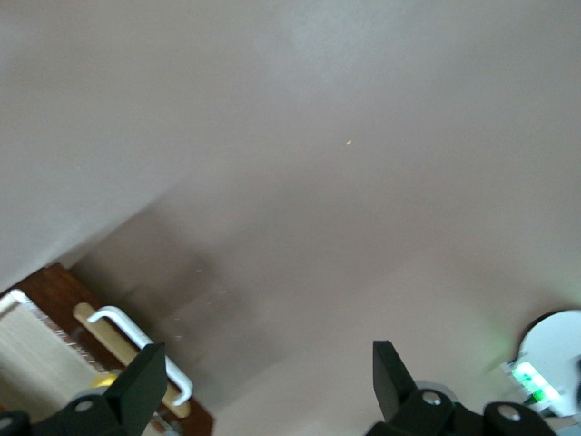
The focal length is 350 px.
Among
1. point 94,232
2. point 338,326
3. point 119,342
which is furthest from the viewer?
point 338,326

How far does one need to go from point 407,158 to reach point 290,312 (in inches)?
12.55

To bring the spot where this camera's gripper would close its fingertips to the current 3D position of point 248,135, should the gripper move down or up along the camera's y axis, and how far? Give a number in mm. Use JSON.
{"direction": "up", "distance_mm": 182}

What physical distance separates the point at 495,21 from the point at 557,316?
1.611 feet

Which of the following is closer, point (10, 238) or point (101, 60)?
point (101, 60)

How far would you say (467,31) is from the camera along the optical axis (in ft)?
1.56

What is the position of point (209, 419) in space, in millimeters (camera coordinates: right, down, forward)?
(-125, 298, 520)

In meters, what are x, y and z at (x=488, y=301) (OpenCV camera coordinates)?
(0.340, 0.142, 0.606)

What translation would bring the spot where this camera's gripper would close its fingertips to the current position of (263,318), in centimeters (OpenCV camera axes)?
(-4.0, 11.2, 44.6)

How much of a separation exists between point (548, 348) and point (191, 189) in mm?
634

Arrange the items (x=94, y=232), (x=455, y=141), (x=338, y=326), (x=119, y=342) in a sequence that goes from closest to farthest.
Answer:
(x=119, y=342) → (x=455, y=141) → (x=94, y=232) → (x=338, y=326)

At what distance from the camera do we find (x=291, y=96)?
0.50 meters

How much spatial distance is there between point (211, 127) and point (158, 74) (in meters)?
0.10

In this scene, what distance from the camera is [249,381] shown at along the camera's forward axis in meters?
0.65

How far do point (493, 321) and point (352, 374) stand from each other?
0.883 ft

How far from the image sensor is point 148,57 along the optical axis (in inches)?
18.98

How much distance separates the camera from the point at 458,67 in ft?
1.61

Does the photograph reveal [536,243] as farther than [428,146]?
Yes

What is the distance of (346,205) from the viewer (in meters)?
0.55

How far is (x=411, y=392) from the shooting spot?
0.367 feet

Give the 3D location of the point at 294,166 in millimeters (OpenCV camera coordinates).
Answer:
(3, -79, 531)

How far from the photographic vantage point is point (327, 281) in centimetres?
59.0

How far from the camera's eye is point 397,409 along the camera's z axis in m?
0.11

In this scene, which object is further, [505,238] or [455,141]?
[505,238]

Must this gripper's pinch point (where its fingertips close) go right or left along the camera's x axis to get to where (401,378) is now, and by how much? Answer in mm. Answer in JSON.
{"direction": "right", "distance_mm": 47}

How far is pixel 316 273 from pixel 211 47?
37.4 centimetres

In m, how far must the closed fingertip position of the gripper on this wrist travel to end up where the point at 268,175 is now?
0.39
